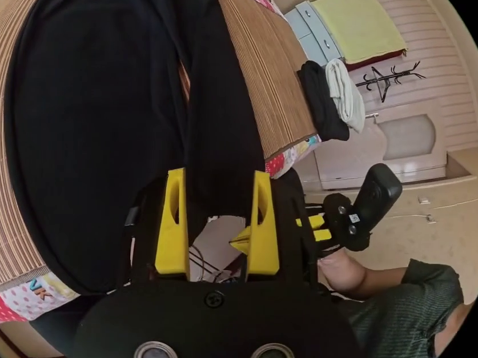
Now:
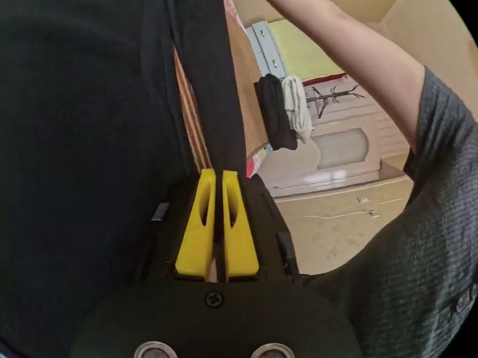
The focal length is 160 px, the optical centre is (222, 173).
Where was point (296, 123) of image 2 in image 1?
[342, 111]
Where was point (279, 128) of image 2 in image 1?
[325, 117]
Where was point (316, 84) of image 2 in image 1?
[374, 64]
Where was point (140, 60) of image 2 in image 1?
[149, 98]
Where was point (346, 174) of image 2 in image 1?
[415, 167]
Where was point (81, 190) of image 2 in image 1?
[116, 190]
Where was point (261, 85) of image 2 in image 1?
[303, 73]
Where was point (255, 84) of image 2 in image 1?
[298, 73]
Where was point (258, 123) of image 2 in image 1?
[300, 114]
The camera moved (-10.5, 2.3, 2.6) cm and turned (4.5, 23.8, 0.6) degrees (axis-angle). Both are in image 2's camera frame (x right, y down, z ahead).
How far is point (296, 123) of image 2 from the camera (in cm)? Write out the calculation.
Same point in image 1: (342, 111)
Lens distortion: too large to triangulate
Estimated depth ≈ 70.1 cm
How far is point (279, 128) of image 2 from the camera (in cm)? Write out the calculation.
Same point in image 1: (325, 117)
Lens distortion: too large to triangulate
Estimated depth ≈ 74.1 cm
